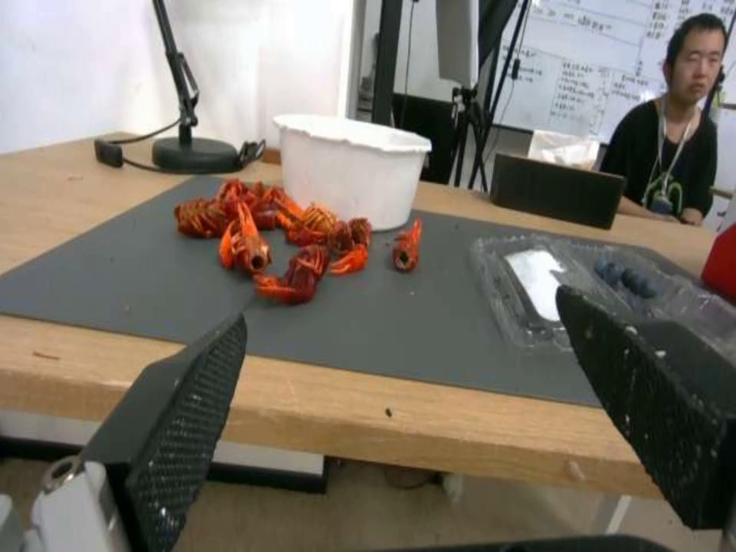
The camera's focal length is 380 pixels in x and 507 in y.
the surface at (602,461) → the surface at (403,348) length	140 mm
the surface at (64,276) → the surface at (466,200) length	641 mm
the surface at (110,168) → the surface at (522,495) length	1331 mm
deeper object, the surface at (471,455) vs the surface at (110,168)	The surface at (110,168)
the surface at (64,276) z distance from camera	310 mm
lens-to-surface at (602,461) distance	230 mm
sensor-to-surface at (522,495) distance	1259 mm
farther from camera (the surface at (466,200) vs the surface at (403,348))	The surface at (466,200)
